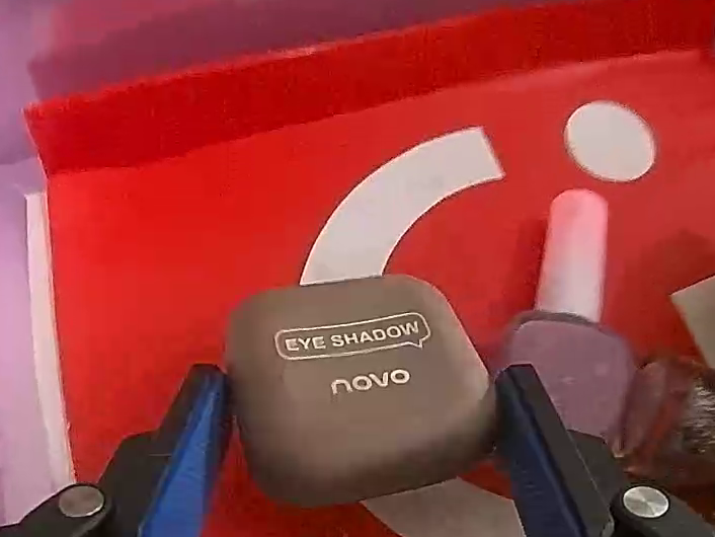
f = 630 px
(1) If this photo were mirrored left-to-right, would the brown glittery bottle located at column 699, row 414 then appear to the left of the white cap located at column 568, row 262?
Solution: yes
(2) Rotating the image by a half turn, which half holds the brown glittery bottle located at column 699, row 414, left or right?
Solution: left
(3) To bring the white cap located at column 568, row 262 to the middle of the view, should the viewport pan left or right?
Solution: right
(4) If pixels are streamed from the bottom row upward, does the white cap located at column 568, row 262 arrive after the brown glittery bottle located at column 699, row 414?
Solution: yes
